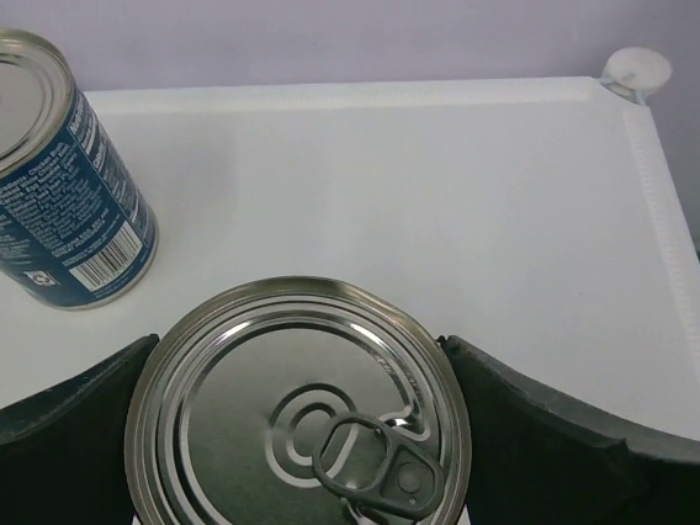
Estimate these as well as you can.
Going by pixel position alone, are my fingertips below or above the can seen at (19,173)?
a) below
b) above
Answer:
a)
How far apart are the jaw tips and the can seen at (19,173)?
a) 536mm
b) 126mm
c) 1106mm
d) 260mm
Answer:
b)
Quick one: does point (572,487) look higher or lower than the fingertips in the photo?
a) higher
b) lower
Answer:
b)
